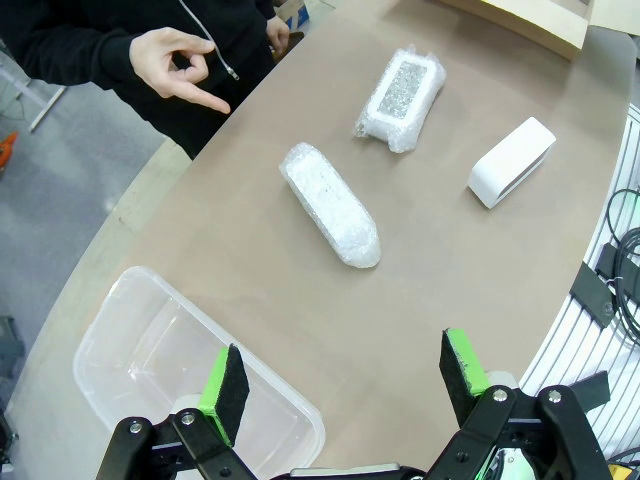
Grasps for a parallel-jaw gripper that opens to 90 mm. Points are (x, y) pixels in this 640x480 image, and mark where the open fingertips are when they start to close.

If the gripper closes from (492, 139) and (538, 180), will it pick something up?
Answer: Yes

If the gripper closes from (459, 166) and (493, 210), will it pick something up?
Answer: No

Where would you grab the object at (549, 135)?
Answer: [[493, 143], [528, 184]]

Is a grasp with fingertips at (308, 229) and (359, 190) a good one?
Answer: Yes

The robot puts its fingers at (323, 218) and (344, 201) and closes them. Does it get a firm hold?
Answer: No

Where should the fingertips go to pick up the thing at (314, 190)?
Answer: [[304, 221], [354, 187]]

